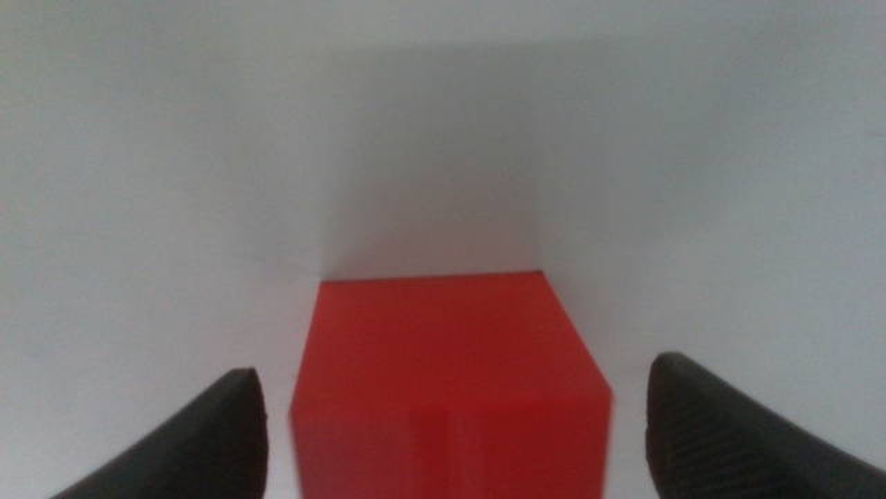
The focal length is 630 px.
What's the horizontal offset of the red cube from the tool tip in this view? Use metres. Use a full sentence.
Answer: Centering the tool tip on the red cube calls for a sideways translation of 0.003 m to the left.
